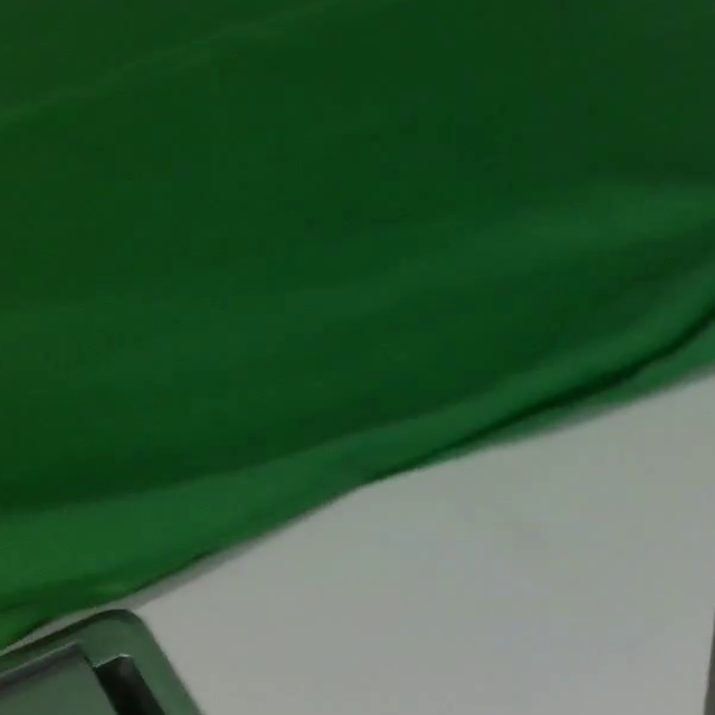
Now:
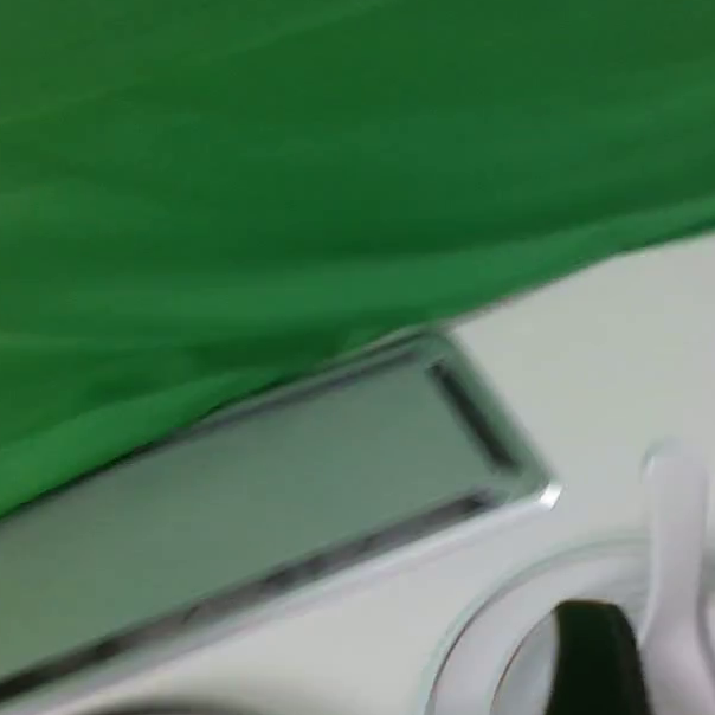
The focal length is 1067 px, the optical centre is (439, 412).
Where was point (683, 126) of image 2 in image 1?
[416, 312]
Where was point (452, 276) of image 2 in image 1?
[127, 533]
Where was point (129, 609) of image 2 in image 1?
out of view
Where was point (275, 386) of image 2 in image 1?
out of view
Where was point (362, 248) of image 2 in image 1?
out of view
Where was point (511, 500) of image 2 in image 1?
out of view
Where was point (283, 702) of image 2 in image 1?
out of view
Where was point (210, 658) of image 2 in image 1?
out of view
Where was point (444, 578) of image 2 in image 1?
out of view
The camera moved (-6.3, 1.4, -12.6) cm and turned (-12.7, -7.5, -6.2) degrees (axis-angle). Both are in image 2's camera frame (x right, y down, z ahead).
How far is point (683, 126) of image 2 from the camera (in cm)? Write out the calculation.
In image 1: (416, 312)
Lens distortion: small
Corrected for the turn = (416, 312) rotated by (12.7, 7.5, 6.2) degrees = (584, 69)
Shift in x = 584 - 683 = -99 px
Pixels from centre = 584 - 439 = 145 px
Depth = (focal length × move right - pixels from centre × move ahead) / shift = (1067 × (-6.3) - 145 × (-12.6)) / (-99) = (-6722.1 - (-1827)) / (-99) = -4895.1 / (-99) = 49.4 cm
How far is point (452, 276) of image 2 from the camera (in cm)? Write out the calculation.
In image 1: (127, 533)
Lens distortion: small
Corrected for the turn = (127, 533) rotated by (12.7, 7.5, 6.2) degrees = (275, 269)
Shift in x = 275 - 452 = -177 px
Pixels from centre = 275 - 439 = -164 px
Depth = (focal length × move right - pixels from centre × move ahead) / shift = (1067 × (-6.3) - (-164) × (-12.6)) / (-177) = (-6722.1 - 2066.4) / (-177) = -8788.5 / (-177) = 49.7 cm
